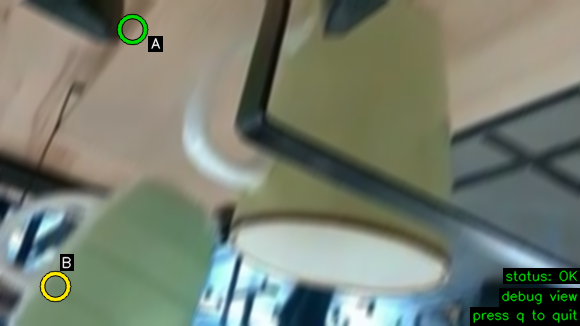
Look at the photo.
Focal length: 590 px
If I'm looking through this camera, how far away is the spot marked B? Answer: The range from the camera to the spot marked B is 301 mm.
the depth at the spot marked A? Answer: In this image, the depth of the spot marked A is roughly 341 mm.
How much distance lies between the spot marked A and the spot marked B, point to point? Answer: The straight-line distance between the spot marked A and the spot marked B is 150 mm.
